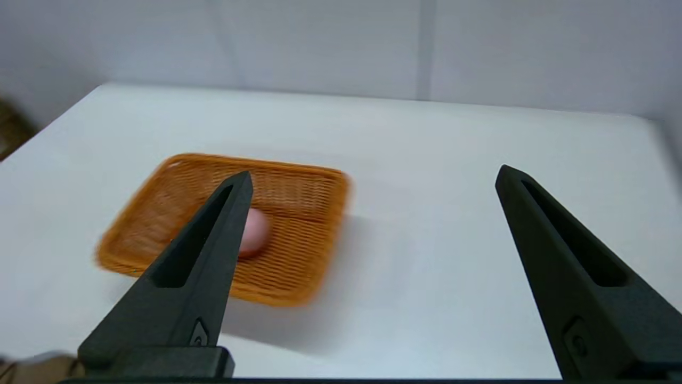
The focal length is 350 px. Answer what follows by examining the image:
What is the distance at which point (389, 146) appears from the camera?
0.557 m

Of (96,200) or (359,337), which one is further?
(96,200)

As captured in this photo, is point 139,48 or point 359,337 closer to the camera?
point 359,337

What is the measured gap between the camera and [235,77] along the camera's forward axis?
2.206ft

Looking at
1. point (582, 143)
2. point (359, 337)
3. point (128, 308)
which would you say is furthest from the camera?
point (582, 143)

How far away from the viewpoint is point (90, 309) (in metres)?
0.407

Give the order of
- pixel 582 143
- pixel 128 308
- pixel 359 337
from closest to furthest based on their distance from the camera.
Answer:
pixel 128 308 < pixel 359 337 < pixel 582 143

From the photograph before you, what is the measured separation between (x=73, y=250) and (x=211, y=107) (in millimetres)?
349

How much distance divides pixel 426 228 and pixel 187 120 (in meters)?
0.463

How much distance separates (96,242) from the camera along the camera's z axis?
18.43 inches

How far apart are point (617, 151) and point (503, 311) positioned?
353 millimetres

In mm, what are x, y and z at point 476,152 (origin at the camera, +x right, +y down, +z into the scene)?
(263, -82, 534)

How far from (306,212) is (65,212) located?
37.6cm

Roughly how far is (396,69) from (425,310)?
392 mm

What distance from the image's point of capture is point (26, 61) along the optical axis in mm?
777

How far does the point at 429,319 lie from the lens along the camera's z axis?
0.379 m

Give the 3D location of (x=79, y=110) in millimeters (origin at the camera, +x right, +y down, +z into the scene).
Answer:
(-485, -197, 691)

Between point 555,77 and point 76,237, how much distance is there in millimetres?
757

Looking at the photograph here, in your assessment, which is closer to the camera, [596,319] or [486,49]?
[596,319]

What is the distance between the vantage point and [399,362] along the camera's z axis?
351mm

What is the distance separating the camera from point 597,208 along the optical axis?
0.452 m

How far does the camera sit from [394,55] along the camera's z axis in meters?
0.551

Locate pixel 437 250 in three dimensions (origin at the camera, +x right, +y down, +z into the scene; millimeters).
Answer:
(163, 59, 436)
